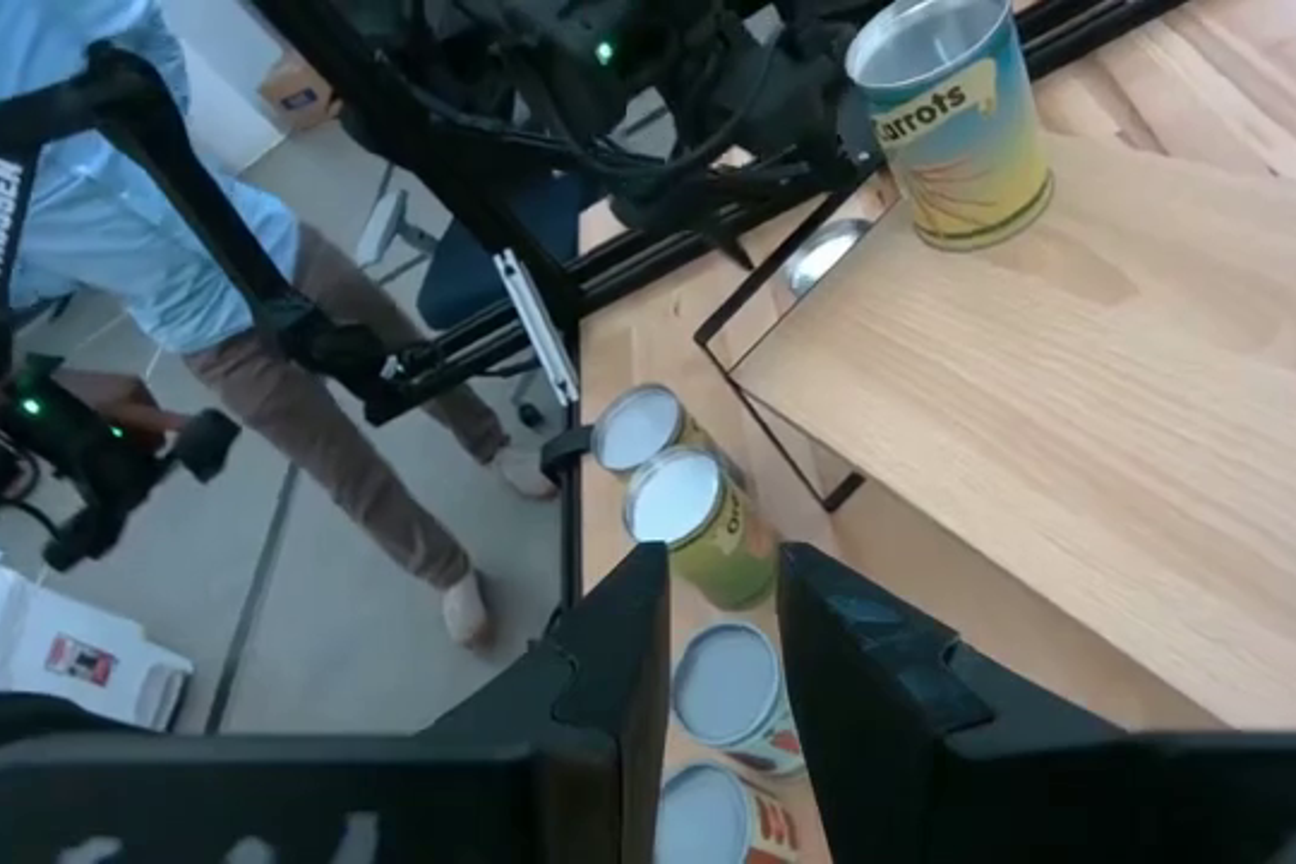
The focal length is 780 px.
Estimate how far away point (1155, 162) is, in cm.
34.2
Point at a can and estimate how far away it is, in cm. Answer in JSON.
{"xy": [934, 56], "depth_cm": 33.6}
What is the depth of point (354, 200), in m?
3.779
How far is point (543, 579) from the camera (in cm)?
177.8
